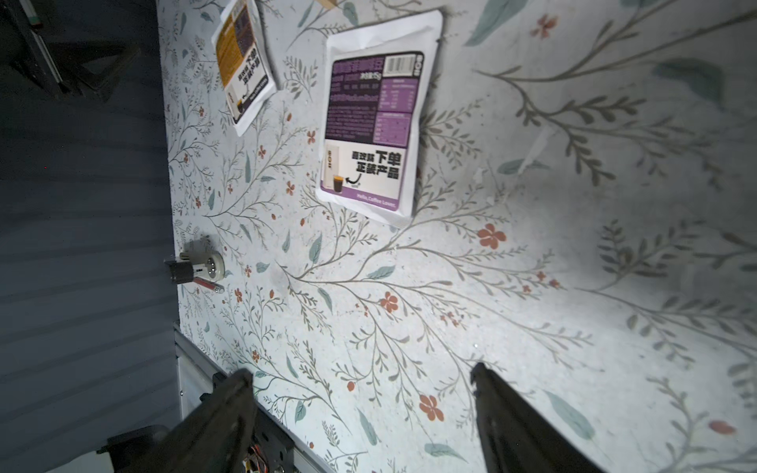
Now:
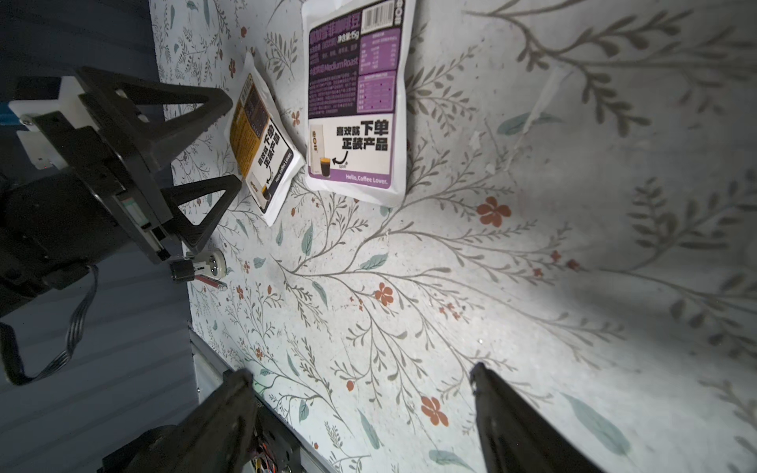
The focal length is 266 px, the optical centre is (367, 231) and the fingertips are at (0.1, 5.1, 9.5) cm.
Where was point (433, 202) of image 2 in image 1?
[439, 224]
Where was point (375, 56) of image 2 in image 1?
[394, 98]
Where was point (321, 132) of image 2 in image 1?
[337, 153]
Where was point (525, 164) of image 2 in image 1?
[519, 200]
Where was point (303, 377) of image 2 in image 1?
[302, 378]
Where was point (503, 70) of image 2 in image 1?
[504, 122]
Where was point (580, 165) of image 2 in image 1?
[562, 204]
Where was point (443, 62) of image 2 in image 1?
[454, 108]
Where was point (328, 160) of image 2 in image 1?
[341, 178]
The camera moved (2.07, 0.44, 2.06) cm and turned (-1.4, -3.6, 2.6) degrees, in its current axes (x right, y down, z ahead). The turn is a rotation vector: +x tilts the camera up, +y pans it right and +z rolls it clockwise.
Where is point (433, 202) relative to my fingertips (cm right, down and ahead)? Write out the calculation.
Same point in image 1: (439, 224)
Lens distortion: small
Without the rotation = (439, 224) rotated by (1.4, 3.6, -2.6) degrees = (457, 214)
Shift in x = 457 - 433 = 24 px
Pixels from centre = 457 - 367 = 90 px
Depth = (focal length · move right - pixels from centre · move ahead) / shift = (266 · 2.07 - 90 · 2.06) / 24 = (550.62 - 185.4) / 24 = 365.22 / 24 = 15.2 cm
Right of the camera = (x - centre x) · depth / focal length = (433 - 367) · 15.2 / 266 = 3.8 cm
Down from the camera = (y - centre y) · depth / focal length = (202 - 231) · 15.2 / 266 = -1.7 cm
Offset = (right, down, depth) - fingertips = (3.8, -1.7, 15.2) - (0.1, 5.1, 9.5) = (3.7, -6.8, 5.7) cm
Between the fingers? no
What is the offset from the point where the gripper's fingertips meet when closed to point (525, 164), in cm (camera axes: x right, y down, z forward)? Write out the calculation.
Same point in image 1: (519, 200)
Lens distortion: small, but non-square pixels can throw off triangulation
Depth ≈ 12.0 cm
Right of the camera ≈ 7.2 cm
Down from the camera ≈ -2.8 cm
Offset = (right, down, depth) - fingertips = (7.2, -2.8, 12.0) - (0.1, 5.1, 9.5) = (7.1, -7.9, 2.5) cm
Between the fingers? no
